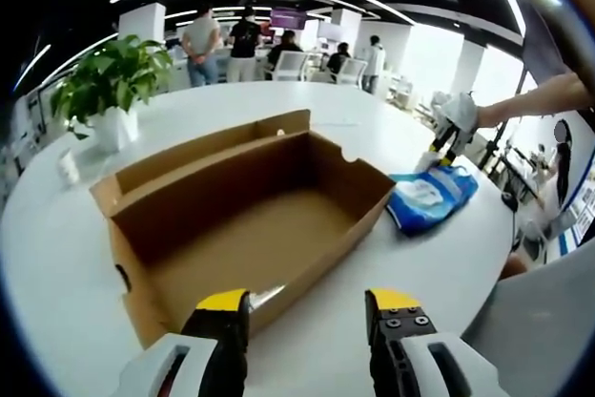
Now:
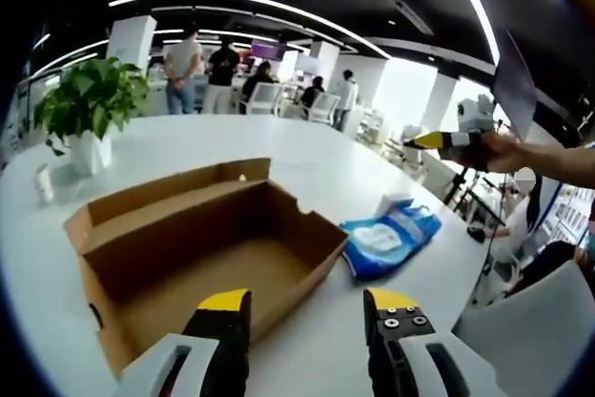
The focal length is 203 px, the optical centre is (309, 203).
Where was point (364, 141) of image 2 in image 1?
[395, 106]
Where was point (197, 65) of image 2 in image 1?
[217, 40]
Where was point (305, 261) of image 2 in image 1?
[349, 213]
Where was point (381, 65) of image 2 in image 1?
[407, 31]
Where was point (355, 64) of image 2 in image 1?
[380, 30]
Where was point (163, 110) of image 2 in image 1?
[186, 86]
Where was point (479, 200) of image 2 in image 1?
[512, 169]
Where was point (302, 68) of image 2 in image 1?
[325, 35]
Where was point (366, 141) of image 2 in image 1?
[396, 106]
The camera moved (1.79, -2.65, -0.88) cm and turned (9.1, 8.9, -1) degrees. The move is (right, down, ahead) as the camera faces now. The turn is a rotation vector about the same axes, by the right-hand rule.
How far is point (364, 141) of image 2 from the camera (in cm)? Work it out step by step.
Match in image 1: (395, 106)
Lens distortion: too large to triangulate
Estimated depth ≈ 441.6 cm
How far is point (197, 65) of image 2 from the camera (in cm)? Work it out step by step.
Match in image 1: (217, 40)
Lens distortion: too large to triangulate
Estimated depth ≈ 167.0 cm
